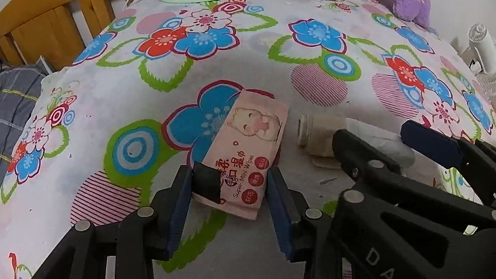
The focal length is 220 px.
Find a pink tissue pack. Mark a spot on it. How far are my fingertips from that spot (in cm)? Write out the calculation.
Where the fingertips would meet: pixel (227, 172), depth ≈ 13.1 cm
Pink tissue pack: pixel (245, 145), depth ≈ 12.9 cm
Forward = object depth - fingertip depth = 12.9 - 13.1 = -0.2 cm
Right of the fingertips ≈ 1.1 cm
Down from the fingertips ≈ -1.7 cm
Total distance = √(forward² + right² + down²) = √((-0.2)² + 1.1² + (-1.7)²) = 2.0 cm
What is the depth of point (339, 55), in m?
0.209
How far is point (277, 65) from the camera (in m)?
0.198
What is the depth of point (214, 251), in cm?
10.1
